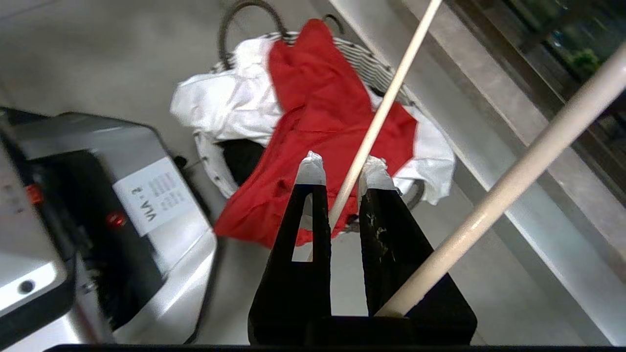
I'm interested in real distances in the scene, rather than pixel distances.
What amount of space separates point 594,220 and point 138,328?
0.842 meters

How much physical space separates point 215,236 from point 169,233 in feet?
0.237

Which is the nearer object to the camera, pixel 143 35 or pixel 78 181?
pixel 78 181

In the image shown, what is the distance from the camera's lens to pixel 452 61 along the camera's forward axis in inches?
27.04

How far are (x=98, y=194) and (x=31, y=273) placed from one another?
0.278m

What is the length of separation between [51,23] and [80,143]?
0.567m

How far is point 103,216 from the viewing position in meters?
0.515

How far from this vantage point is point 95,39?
849mm

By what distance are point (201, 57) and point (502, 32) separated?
2.413ft

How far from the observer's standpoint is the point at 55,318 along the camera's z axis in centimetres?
28.0

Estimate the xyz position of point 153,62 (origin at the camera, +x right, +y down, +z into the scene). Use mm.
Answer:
(-433, -310, 852)

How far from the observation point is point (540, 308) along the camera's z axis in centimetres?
83.5

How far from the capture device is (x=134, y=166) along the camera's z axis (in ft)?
1.768

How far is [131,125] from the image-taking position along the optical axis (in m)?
0.558

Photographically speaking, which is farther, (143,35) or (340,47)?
(143,35)

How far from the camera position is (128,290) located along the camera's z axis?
49.4cm

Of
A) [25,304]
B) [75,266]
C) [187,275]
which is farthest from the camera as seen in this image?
[187,275]

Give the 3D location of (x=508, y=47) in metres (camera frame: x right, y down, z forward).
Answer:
(0.402, -0.270, 0.656)

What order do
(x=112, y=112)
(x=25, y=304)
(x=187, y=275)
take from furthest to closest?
(x=112, y=112) → (x=187, y=275) → (x=25, y=304)

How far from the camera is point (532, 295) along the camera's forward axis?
843 millimetres

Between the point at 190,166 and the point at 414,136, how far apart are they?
1.765 ft

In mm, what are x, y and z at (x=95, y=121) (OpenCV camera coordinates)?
(-383, -99, 553)

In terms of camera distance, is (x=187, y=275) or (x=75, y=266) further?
(x=187, y=275)
